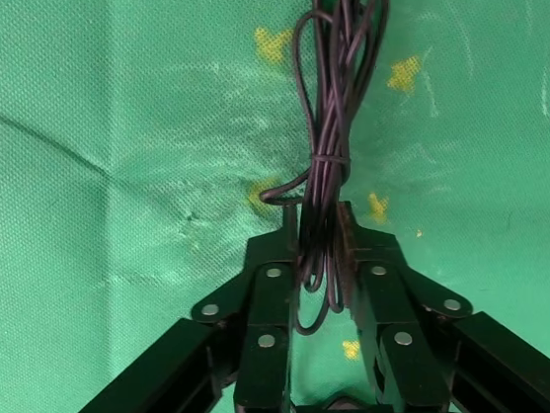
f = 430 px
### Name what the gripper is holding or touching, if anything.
A bundled dark cable

### I'd like to know which is nearer the camera: the spot at pixel (x=25, y=64) or the spot at pixel (x=75, y=282).
spot at pixel (x=25, y=64)

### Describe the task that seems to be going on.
The gripper seems to be picking up or placing a bundled cable on a green cloth.

### What's the camera's distance to the spot at pixel (x=52, y=21) (inches)?
5.7

### Tell me the distance between the camera and the spot at (x=335, y=100). Give it in inches.
5.6

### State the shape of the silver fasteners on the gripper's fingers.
The silver fasteners are round.

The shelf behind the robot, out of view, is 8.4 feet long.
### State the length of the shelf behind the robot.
The shelf behind the robot is 8.4 feet long.

